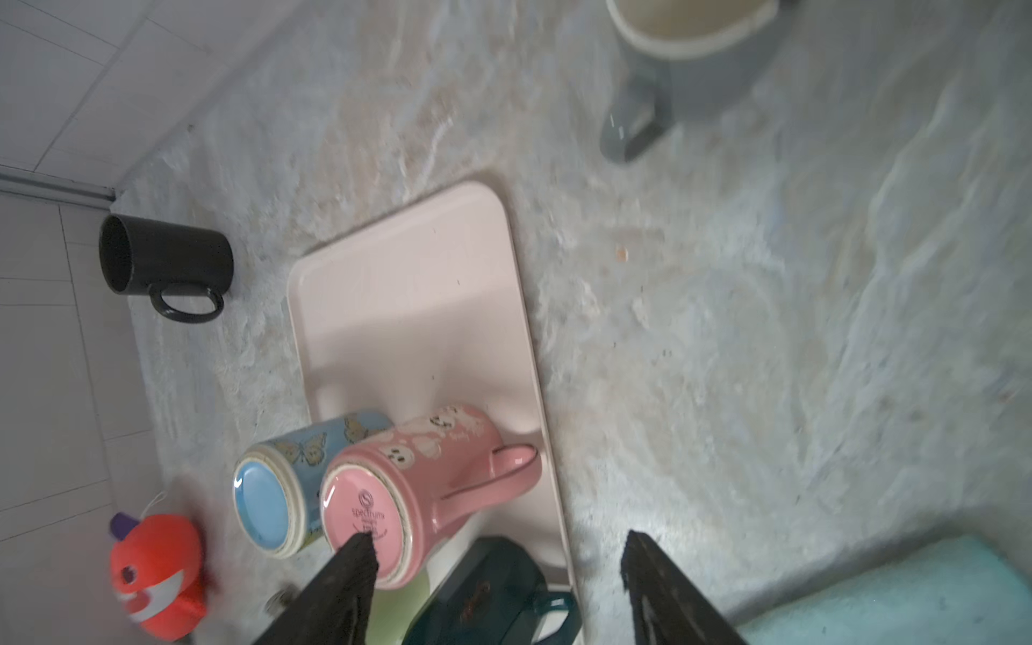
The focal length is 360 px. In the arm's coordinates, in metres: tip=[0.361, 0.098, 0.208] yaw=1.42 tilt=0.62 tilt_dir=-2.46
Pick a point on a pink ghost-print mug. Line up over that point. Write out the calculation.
Pink ghost-print mug: pixel (406, 482)
Spot straight below the gripper: (617, 404)
Offset right in the image: about -0.099 m
Offset up in the image: about -0.030 m
Image right, in the arm's axes = (cos(yaw), sin(yaw)) = (cos(1.42), sin(1.42)) = (0.150, 0.989)
Image up, in the arm's axes = (-sin(yaw), cos(yaw)) = (-0.989, 0.150)
Move = offset right * image right + offset up * image up = -0.099 * (0.150, 0.989) + (-0.030) * (-0.989, 0.150) = (0.015, -0.102) m
New position = tip + move = (0.361, 0.098) + (0.015, -0.102) = (0.376, -0.004) m
Length of the move = sqrt(0.015^2 + (-0.102)^2) = 0.103 m
Already lined up (within 0.02 m)? 0.103 >= 0.02, so no
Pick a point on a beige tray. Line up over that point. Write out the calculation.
Beige tray: pixel (406, 301)
Spot straight below the gripper: (617, 404)
Offset right in the image: about -0.189 m
Offset up in the image: about 0.075 m
Image right, in the arm's axes = (cos(yaw), sin(yaw)) = (cos(1.42), sin(1.42)) = (0.150, 0.989)
Image up, in the arm's axes = (-sin(yaw), cos(yaw)) = (-0.989, 0.150)
Move = offset right * image right + offset up * image up = -0.189 * (0.150, 0.989) + 0.075 * (-0.989, 0.150) = (-0.103, -0.176) m
New position = tip + move = (0.361, 0.098) + (-0.103, -0.176) = (0.258, -0.078) m
Length of the move = sqrt((-0.103)^2 + (-0.176)^2) = 0.204 m
Already lined up (within 0.02 m)? 0.204 >= 0.02, so no
